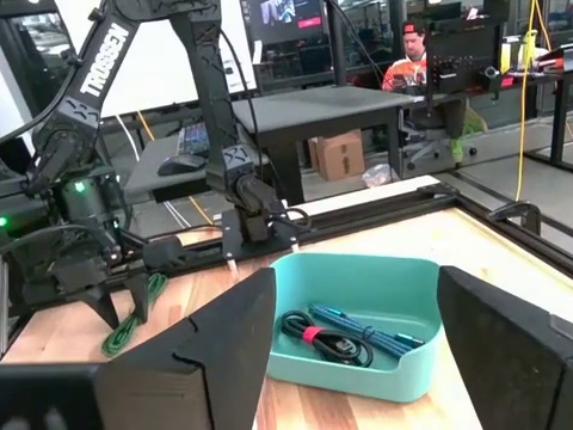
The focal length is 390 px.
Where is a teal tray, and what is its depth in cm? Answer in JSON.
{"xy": [380, 288], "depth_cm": 45.8}
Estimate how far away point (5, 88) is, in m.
2.64
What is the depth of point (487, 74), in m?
2.24
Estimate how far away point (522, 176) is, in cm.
295.0
